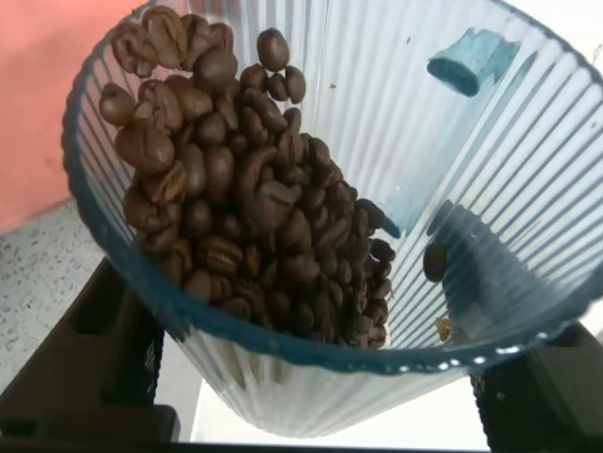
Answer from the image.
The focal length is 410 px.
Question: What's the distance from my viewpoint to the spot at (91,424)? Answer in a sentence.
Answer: The camera sees the spot at (91,424) at a depth of 6.0cm.

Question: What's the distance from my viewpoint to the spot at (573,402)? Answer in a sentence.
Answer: The camera sees the spot at (573,402) at a depth of 7.3cm.

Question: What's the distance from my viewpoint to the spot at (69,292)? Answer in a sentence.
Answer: The camera sees the spot at (69,292) at a depth of 22.8cm.

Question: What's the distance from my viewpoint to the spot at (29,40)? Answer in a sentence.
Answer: The camera sees the spot at (29,40) at a depth of 11.1cm.

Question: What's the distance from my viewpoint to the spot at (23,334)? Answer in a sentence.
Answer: The camera sees the spot at (23,334) at a depth of 20.5cm.

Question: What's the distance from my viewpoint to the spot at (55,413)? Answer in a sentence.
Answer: The camera sees the spot at (55,413) at a depth of 6.1cm.

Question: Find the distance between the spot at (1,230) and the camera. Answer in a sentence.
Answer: From where the picture was taken, the spot at (1,230) is about 8.2cm away.

